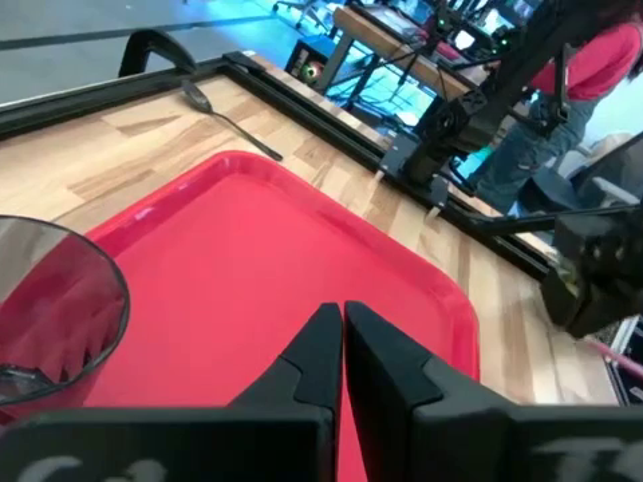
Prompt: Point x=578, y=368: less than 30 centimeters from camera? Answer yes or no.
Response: no

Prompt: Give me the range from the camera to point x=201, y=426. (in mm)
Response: 35

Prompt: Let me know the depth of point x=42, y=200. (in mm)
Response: 349

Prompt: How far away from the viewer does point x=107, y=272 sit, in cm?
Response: 20.0

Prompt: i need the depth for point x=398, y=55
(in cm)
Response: 192.4

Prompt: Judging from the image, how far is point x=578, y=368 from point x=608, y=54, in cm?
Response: 166.8

